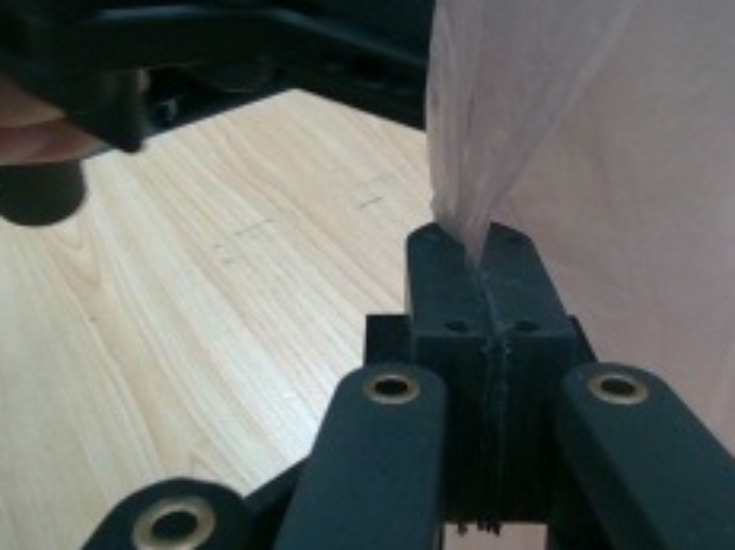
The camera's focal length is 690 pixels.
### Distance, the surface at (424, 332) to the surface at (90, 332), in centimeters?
About 34 centimetres.

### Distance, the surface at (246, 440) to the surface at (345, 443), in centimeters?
About 27 centimetres.

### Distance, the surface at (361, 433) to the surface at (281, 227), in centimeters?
About 38 centimetres.

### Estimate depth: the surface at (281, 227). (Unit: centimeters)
It's about 44 centimetres away.

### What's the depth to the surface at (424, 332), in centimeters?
About 8 centimetres from the camera.

